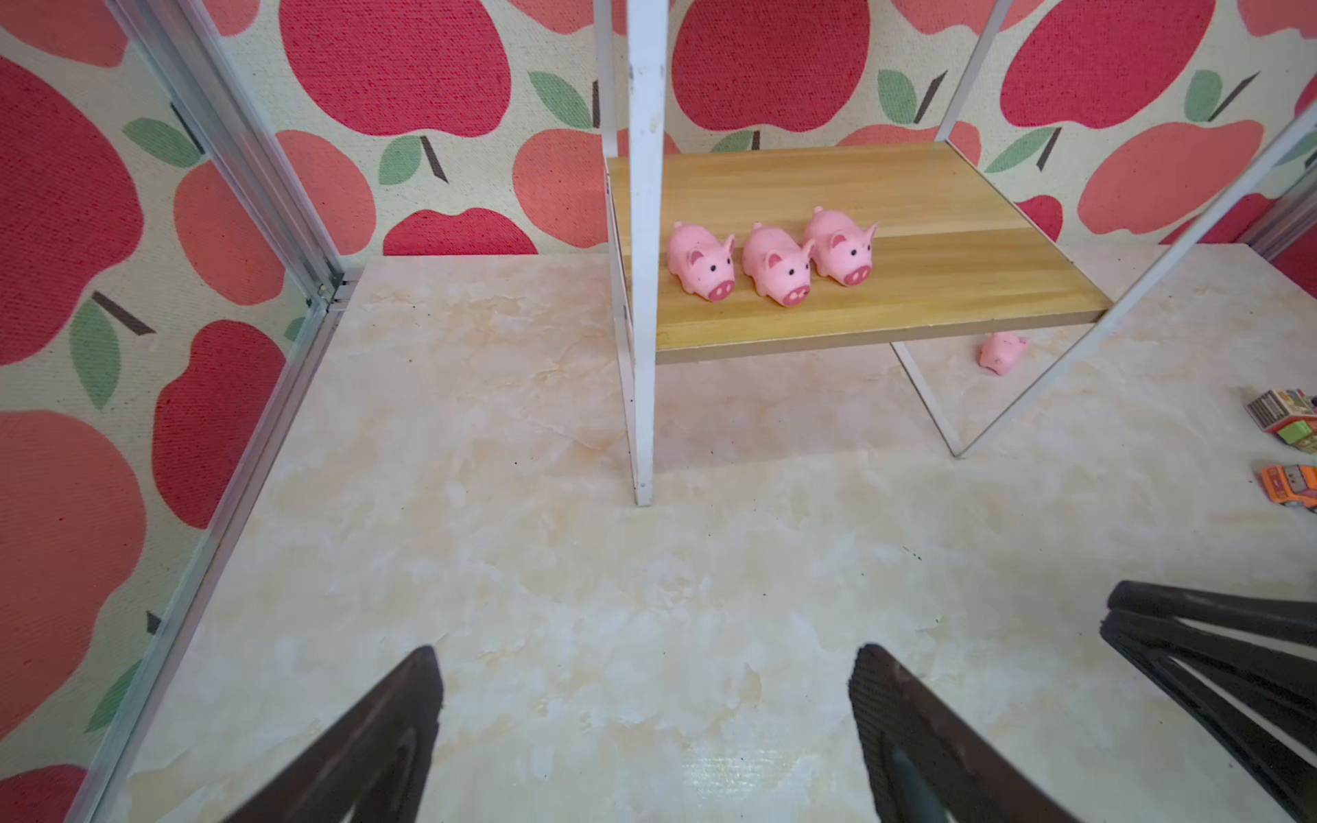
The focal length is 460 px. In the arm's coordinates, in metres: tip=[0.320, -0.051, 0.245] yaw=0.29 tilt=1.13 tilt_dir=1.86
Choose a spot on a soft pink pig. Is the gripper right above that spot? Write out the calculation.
Soft pink pig: at (697, 255)
Going straight down, the gripper lands at: (642, 749)
Offset right in the image ≈ 0.030 m
Offset up in the image ≈ 0.197 m
Image right, in the arm's axes = (cos(yaw), sin(yaw)) = (cos(0.29), sin(0.29)) = (0.958, 0.286)
Image up, in the arm's axes = (-sin(yaw), cos(yaw)) = (-0.286, 0.958)
Move = offset right × image right + offset up × image up = 0.030 × (0.958, 0.286) + 0.197 × (-0.286, 0.958) = (-0.028, 0.197) m
Target = tip + move = (0.320, -0.051) + (-0.028, 0.197) = (0.292, 0.146) m
Length of the move = √((-0.028)² + 0.197²) = 0.199 m
Lined up (within 0.02 m)? 0.199 ≥ 0.02, so no
